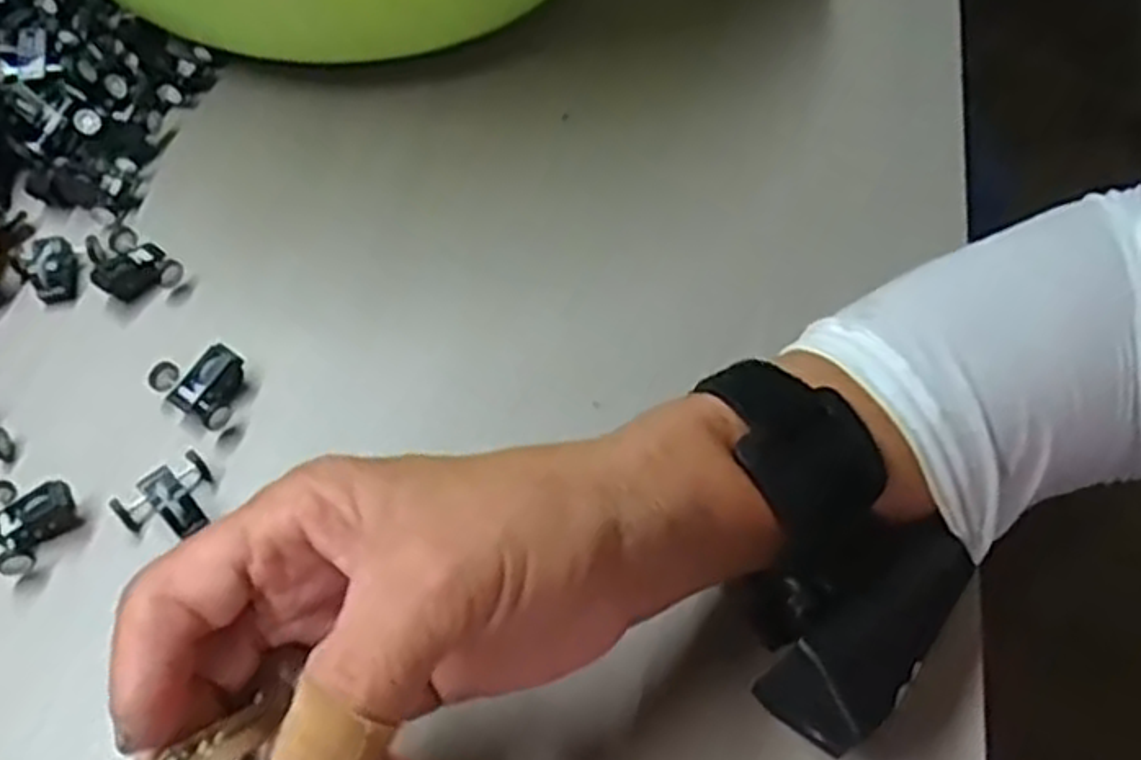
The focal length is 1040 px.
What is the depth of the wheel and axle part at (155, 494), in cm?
33.7
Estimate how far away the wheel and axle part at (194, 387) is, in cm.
36.5
